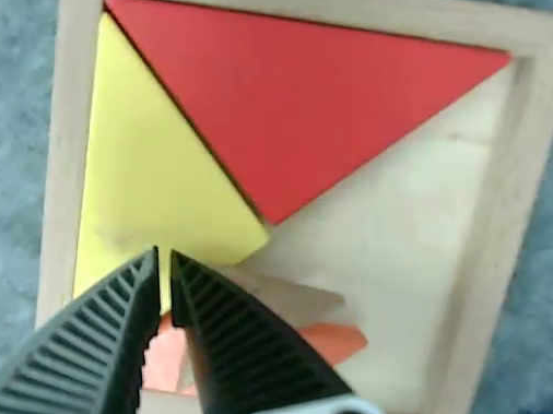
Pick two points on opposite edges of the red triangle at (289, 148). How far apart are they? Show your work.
Actual size: about 4.8 cm
Edges: (279, 221), (308, 23)
Apparent size = sqrt((308 - 279)^2 + (221 - 23)^2) = 200 px
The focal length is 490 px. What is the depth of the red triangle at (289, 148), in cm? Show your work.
Depth = focal length * actual size / apparent size = 490 * 4.8 / 200 = 11.8 cm
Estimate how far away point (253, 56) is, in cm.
11.7
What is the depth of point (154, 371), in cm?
13.7
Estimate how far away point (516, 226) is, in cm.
12.7
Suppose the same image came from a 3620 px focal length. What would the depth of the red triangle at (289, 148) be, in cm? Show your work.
Depth = focal length * actual size / apparent size = 3620 * 4.8 / 200 = 86.9 cm
